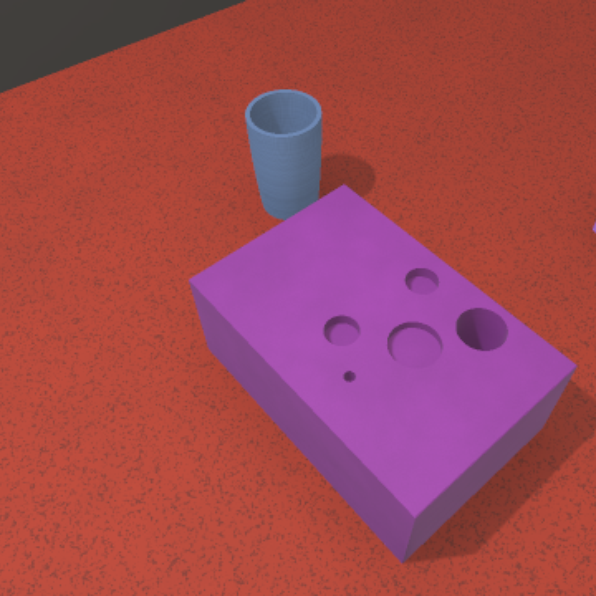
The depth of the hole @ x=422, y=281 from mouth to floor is 0.7 centimeters.
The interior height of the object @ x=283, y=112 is 7.5 centimeters.
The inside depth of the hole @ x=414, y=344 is 0.5 centimeters.
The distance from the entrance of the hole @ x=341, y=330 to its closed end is 0.7 centimeters.
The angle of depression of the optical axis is 53 degrees.
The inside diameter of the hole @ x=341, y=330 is 1.9 centimeters.
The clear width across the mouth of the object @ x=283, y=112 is 4.3 centimeters.
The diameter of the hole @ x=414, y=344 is 2.7 centimeters.
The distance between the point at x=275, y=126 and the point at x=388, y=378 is 22.0 centimeters.
